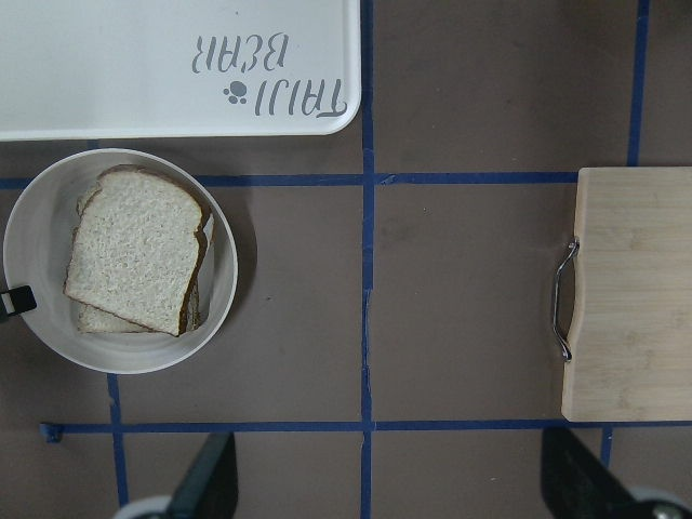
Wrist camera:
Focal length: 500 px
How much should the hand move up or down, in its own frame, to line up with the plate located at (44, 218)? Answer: You'd move 2.7 inches up.
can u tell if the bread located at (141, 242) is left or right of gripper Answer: The bread located at (141, 242)? left.
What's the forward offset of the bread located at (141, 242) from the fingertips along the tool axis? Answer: 10.8 inches forward.
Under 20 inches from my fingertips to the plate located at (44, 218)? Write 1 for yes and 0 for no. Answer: 1
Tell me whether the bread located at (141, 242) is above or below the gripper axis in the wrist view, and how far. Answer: Shift 1.9 inches up to line up.
